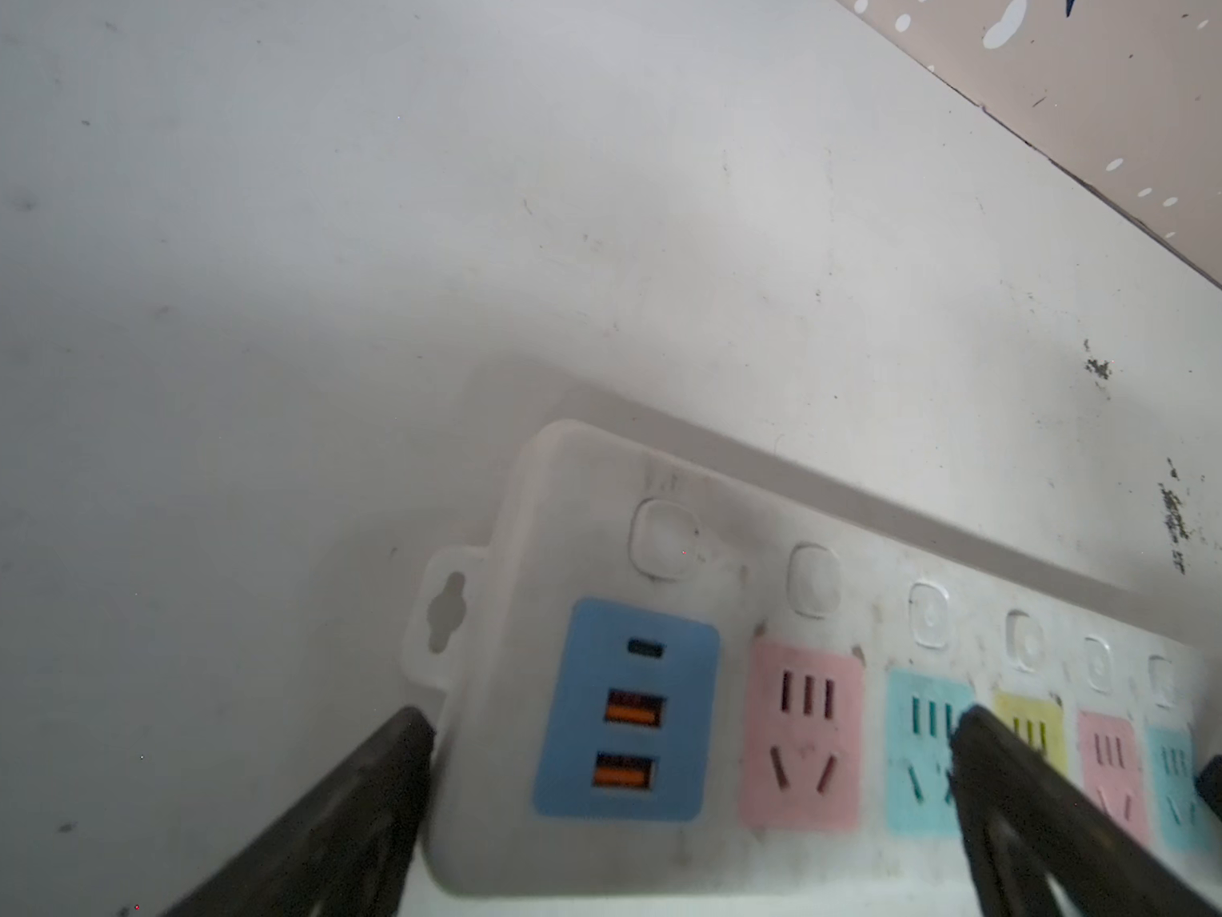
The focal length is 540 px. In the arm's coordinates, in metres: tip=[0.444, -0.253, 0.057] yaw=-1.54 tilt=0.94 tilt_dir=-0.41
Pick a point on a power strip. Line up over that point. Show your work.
Power strip: pixel (711, 668)
Going straight down, the gripper lands at: (662, 730)
Error right in the image ~ 0.010 m
Error up in the image ~ 0.010 m
Image right, in the arm's axes = (cos(yaw), sin(yaw)) = (cos(-1.54), sin(-1.54)) = (0.031, -1.000)
Image up, in the arm's axes = (-sin(yaw), cos(yaw)) = (1.000, 0.031)
Move = error right * image right + error up * image up = 0.010 * (0.031, -1.000) + 0.010 * (1.000, 0.031) = (0.010, -0.010) m
Target = tip + move = (0.444, -0.253) + (0.010, -0.010) = (0.454, -0.263) m
Distance to move = sqrt(0.010**2 + (-0.010)**2) = 0.014 m
Lined up already (within 0.02 m)? 0.014 < 0.02, so yes
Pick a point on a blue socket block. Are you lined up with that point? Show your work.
Blue socket block: pixel (924, 702)
Going straight down, the gripper lands at: (662, 730)
Error right in the image ~ 0.077 m
Error up in the image ~ 0.001 m
Image right, in the arm's axes = (cos(yaw), sin(yaw)) = (cos(-1.54), sin(-1.54)) = (0.031, -1.000)
Image up, in the arm's axes = (-sin(yaw), cos(yaw)) = (1.000, 0.031)
Move = error right * image right + error up * image up = 0.077 * (0.031, -1.000) + 0.001 * (1.000, 0.031) = (0.003, -0.077) m
Target = tip + move = (0.444, -0.253) + (0.003, -0.077) = (0.447, -0.330) m
Distance to move = sqrt(0.003**2 + (-0.077)**2) = 0.077 m
Lined up (within 0.02 m)? 0.077 >= 0.02, so no
